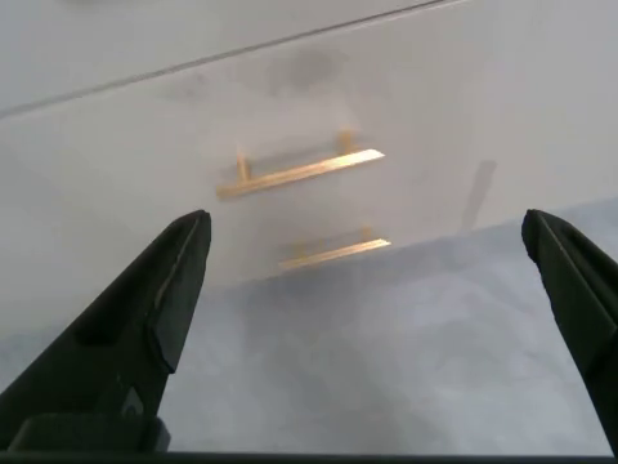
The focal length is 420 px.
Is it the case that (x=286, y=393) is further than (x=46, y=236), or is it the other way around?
(x=286, y=393)

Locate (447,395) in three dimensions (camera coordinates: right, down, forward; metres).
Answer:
(0.247, 0.290, 0.728)

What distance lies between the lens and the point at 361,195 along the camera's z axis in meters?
0.529

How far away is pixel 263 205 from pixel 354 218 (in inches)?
5.73

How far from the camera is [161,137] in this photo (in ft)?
1.208

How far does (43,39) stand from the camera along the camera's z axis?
0.878ft

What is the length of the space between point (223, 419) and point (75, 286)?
0.361 m

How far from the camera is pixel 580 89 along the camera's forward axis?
42.3cm

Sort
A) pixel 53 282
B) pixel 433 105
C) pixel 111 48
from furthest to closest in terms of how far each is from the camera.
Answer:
pixel 53 282, pixel 433 105, pixel 111 48

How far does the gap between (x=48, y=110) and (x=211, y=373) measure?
2.027 ft

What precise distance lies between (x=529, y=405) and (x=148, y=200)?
68.7 centimetres

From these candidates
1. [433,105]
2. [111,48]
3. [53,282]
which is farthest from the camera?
[53,282]

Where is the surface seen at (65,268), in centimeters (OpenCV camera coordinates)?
(-31.6, 4.8, 56.4)

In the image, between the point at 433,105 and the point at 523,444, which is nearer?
the point at 433,105

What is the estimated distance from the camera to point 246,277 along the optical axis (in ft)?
2.353

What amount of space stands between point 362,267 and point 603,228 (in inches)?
18.12

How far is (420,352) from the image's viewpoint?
756mm

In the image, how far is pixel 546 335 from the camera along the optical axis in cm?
72.2

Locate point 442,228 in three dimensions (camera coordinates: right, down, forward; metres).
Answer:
(0.226, -0.006, 0.697)

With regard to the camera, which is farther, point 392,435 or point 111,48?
point 392,435

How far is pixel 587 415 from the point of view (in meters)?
0.670

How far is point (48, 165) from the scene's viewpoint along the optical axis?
1.215 feet

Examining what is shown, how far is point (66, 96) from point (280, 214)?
27.3cm
